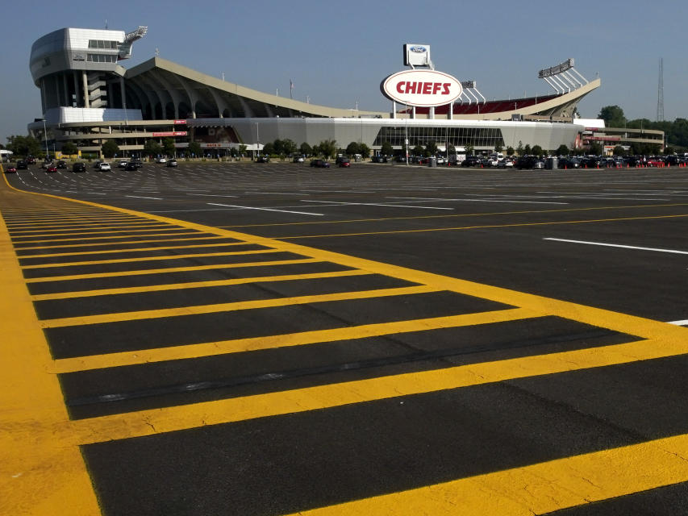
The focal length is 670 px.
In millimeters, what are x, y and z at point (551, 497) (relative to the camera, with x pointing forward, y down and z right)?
(3166, 1127, 977)

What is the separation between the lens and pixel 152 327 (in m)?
6.39

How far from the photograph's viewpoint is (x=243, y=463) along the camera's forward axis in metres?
3.54

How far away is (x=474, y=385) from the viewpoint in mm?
4626

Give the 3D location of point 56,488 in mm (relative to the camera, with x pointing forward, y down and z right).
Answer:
(3303, 1148, -1426)

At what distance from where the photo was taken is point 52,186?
5514cm

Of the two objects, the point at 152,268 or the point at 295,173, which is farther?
the point at 295,173

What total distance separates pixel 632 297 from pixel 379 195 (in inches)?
854

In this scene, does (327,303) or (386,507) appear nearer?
(386,507)

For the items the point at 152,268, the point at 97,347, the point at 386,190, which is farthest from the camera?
the point at 386,190

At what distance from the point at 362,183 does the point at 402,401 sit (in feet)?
134

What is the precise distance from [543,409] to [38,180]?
72865 mm

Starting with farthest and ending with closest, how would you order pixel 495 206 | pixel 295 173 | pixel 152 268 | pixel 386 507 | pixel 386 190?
pixel 295 173 → pixel 386 190 → pixel 495 206 → pixel 152 268 → pixel 386 507

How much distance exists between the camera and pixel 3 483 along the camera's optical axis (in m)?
3.36

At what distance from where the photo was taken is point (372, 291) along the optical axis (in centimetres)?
790

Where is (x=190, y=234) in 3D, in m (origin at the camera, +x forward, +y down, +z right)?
(14.77, -0.53, -3.40)

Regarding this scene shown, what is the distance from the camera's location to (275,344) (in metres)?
5.69

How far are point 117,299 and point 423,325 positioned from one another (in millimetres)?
3675

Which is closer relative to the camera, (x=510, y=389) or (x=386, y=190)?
(x=510, y=389)

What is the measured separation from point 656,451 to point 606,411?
0.55 metres

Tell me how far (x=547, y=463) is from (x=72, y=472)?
2.48m

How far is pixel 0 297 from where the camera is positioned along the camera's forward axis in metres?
8.00

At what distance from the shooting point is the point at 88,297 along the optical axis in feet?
25.7
